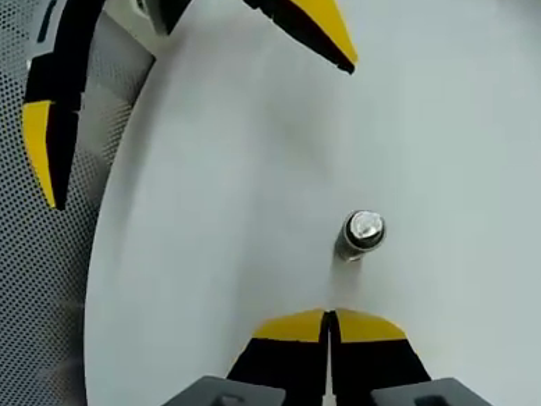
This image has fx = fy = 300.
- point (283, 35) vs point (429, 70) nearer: Point (429, 70)
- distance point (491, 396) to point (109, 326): 239 mm
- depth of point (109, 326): 160 mm
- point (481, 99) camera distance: 162 mm
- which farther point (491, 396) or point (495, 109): Point (495, 109)
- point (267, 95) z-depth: 186 mm
